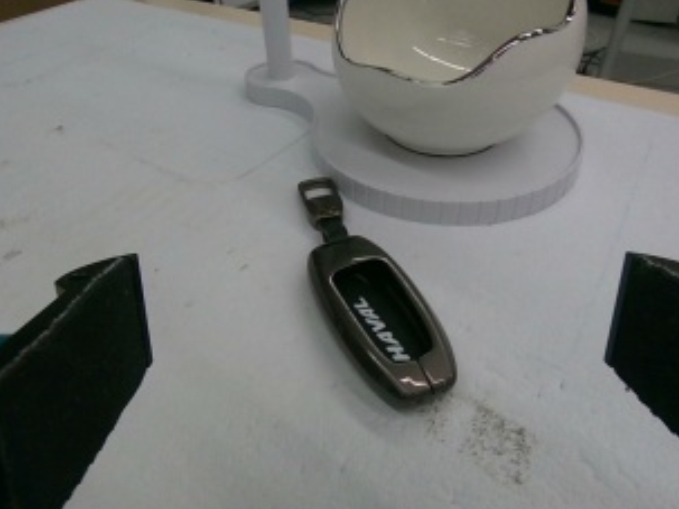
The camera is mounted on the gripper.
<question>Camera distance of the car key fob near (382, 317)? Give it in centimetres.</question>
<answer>That's 20.1cm.</answer>
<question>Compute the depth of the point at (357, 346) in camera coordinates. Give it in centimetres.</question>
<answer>18.6cm.</answer>
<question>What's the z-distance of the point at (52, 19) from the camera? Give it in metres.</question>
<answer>I'd say 0.573m.</answer>
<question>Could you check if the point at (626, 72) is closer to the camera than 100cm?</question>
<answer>no</answer>
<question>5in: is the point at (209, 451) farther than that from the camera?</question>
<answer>yes</answer>
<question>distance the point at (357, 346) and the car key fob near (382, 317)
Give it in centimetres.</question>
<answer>Straight line: 2.0cm.</answer>
